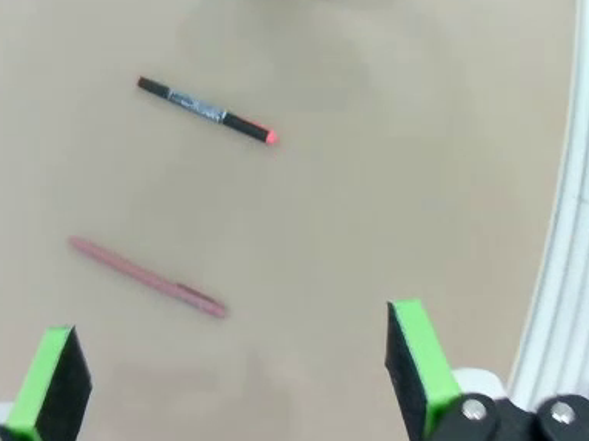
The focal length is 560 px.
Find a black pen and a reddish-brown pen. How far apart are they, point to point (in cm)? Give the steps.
Black pen: pixel (160, 91), depth ≈ 48.8 cm
Reddish-brown pen: pixel (148, 277), depth ≈ 43.5 cm
Gap across the image ≈ 15.5 cm
Depth gap = 48.8 - 43.5 = 5.3 cm
Total distance = √(gap across the image² + depth gap²) = √(15.5² + 5.3²) = 16.4 cm
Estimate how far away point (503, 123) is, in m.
0.491
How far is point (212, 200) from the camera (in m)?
0.462
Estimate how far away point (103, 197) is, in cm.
46.1
